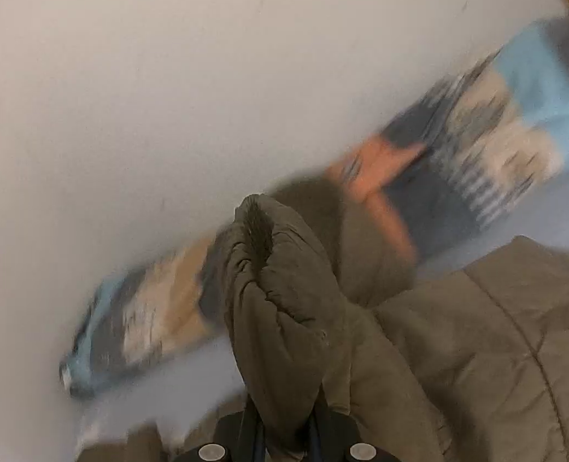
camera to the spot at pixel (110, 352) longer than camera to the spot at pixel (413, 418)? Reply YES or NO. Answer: YES
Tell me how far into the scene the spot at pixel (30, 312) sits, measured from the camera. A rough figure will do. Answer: about 85 cm
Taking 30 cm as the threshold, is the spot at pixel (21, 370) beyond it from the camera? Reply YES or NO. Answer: YES
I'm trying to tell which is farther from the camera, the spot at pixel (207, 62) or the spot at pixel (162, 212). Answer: the spot at pixel (162, 212)
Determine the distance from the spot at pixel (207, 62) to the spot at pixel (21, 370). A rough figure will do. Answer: about 108 cm
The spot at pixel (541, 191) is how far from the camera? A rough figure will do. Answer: about 42 cm
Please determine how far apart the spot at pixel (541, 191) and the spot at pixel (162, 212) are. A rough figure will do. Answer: about 111 cm
